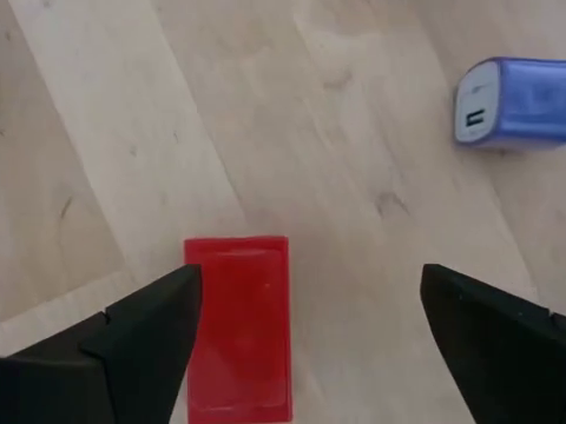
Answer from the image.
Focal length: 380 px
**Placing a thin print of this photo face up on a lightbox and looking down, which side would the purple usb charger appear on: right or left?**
right

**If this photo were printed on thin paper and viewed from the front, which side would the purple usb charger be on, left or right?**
right

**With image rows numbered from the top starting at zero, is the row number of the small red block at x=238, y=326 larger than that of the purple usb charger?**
yes

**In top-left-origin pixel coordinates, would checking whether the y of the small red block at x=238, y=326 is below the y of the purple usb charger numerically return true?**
no

